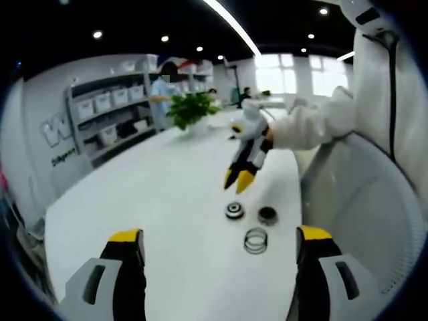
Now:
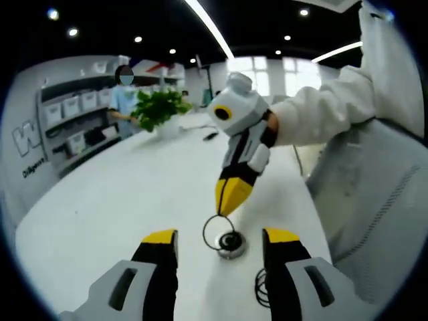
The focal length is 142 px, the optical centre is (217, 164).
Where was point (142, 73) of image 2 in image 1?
hidden
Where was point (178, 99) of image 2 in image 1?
[207, 103]
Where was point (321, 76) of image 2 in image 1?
[346, 74]
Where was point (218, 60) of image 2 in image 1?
[245, 57]
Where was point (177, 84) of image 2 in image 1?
[206, 80]
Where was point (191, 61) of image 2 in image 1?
[219, 57]
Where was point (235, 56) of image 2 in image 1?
[261, 53]
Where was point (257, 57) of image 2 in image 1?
[283, 54]
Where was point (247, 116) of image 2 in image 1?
[252, 132]
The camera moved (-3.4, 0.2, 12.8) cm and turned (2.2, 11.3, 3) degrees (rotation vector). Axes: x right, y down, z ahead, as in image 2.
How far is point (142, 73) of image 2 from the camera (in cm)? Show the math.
Match in image 1: hidden, so can't triangulate
Depth ≈ 232.1 cm
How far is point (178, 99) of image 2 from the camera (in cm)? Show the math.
Match in image 1: (207, 103)
Lens distortion: too large to triangulate
Depth ≈ 70.7 cm
